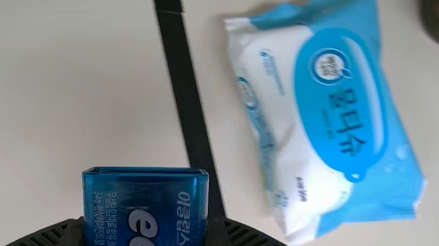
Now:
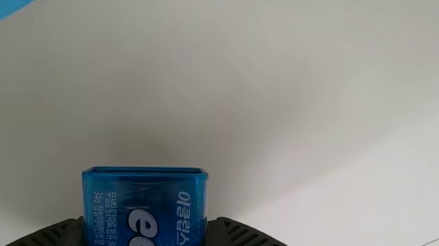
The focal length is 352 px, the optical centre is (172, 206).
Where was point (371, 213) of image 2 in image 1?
out of view
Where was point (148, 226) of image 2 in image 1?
moved
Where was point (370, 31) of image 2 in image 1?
out of view
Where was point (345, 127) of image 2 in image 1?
out of view
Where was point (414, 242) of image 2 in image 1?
out of view
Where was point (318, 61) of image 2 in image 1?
out of view
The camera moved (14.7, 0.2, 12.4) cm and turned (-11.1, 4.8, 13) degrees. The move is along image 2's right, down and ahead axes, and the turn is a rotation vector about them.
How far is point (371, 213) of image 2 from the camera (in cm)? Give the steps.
In image 1: out of view, so can't triangulate
Depth by eye ≈ 15.4 cm
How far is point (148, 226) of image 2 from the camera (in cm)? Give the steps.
In image 1: it moved, so can't triangulate
Depth by eye ≈ 10.6 cm
